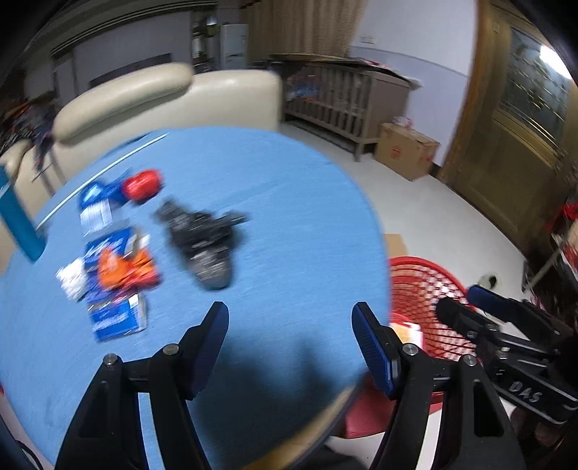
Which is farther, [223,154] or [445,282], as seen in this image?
[223,154]

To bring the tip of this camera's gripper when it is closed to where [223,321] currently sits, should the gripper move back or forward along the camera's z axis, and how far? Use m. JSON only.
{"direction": "back", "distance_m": 0.023}

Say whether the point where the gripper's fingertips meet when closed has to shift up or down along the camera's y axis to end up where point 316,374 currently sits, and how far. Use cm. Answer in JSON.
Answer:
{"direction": "down", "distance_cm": 8.0}

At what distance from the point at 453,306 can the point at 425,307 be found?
0.312m

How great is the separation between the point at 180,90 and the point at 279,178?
0.559 m

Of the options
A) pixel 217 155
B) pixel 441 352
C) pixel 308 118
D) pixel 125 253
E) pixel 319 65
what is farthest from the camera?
pixel 308 118

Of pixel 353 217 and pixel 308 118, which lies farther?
pixel 308 118

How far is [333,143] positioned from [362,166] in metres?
0.519

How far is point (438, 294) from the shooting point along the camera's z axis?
0.341 m

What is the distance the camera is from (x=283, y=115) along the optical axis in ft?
7.882

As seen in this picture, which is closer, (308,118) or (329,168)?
(329,168)

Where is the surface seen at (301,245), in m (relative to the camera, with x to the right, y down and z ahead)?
(0.017, -0.003, 0.282)

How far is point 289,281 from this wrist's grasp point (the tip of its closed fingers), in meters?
0.115

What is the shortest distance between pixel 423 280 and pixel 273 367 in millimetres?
317

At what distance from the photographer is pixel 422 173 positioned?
1.772m

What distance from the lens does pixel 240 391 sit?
16.3 centimetres

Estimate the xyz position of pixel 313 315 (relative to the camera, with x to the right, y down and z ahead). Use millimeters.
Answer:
(26, 69, 219)

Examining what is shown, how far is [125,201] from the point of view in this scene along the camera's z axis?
32.8cm

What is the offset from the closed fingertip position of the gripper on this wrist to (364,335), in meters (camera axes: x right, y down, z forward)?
(0.037, 0.007, -0.034)

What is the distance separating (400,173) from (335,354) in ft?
6.578

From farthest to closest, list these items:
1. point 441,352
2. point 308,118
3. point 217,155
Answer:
point 308,118 > point 217,155 > point 441,352

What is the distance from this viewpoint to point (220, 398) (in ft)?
0.514

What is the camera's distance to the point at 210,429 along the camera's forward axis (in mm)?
135

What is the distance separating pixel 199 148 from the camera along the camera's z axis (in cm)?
48.7

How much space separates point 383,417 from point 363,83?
6.546 feet

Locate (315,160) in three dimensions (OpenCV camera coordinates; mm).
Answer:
(60, -189, 450)

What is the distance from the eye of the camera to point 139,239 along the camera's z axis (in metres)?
0.251
